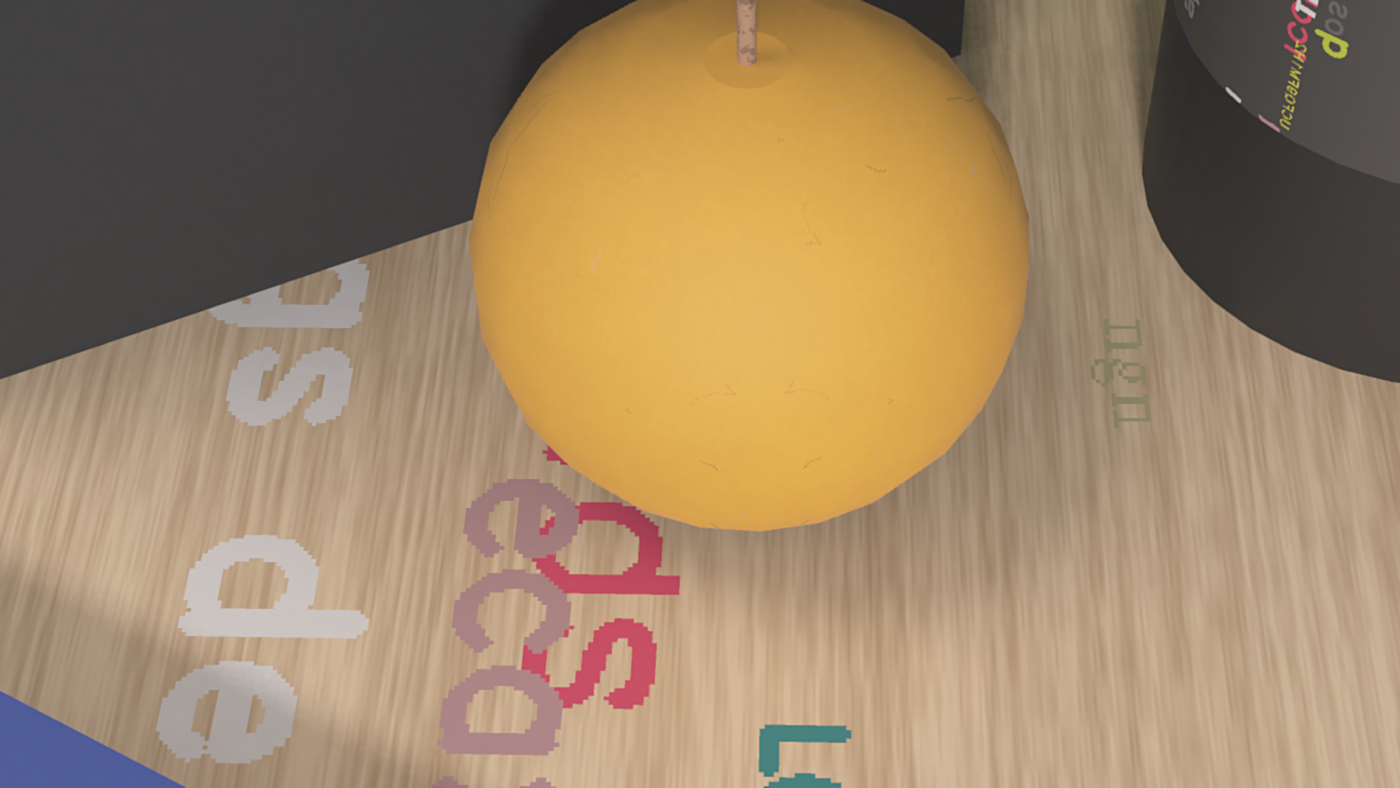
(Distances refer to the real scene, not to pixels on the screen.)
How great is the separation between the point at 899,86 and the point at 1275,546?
0.298 feet

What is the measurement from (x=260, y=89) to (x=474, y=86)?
0.115 ft

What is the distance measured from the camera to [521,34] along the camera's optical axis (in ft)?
1.238

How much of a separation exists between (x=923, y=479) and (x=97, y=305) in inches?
5.09

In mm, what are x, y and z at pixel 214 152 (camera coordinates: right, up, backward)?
(-73, 36, -367)

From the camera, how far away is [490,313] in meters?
0.331

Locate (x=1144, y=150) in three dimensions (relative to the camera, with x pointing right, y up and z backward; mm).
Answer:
(73, 40, -403)

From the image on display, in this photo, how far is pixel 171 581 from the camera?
35.4 cm

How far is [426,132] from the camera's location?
1.257 feet

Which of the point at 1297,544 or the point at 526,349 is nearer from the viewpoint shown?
the point at 526,349

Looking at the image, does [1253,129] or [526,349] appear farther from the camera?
[1253,129]

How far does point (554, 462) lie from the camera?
0.367 metres

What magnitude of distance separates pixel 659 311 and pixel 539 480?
0.063 metres

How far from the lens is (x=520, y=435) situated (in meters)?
0.371

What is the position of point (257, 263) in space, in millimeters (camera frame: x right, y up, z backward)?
(-70, 21, -387)

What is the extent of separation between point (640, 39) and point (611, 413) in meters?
0.050

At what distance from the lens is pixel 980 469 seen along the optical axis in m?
0.364

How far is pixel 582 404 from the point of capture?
32.1 cm

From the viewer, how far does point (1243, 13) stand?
346 mm

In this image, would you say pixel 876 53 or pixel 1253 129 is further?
pixel 1253 129

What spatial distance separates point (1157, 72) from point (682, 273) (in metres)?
0.115
